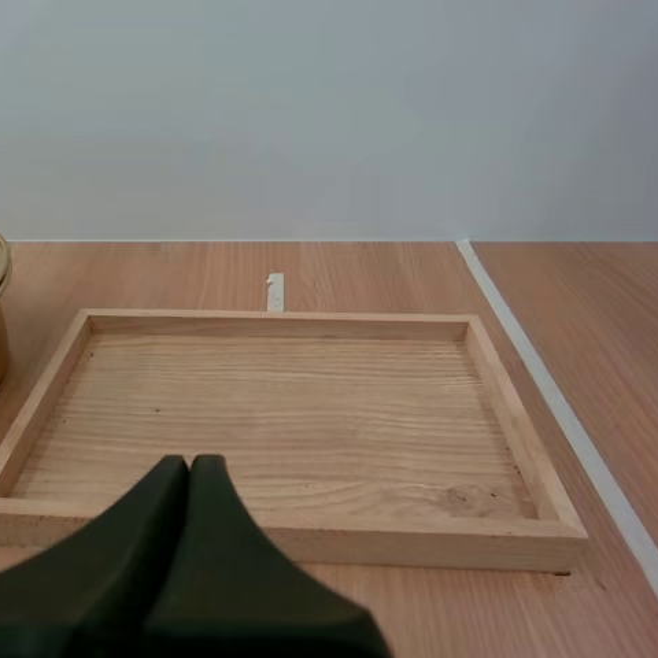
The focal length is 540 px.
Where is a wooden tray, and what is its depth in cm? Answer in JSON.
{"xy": [377, 439], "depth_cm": 27.7}
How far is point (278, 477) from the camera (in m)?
0.259
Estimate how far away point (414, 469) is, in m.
0.260
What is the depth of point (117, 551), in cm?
7.0
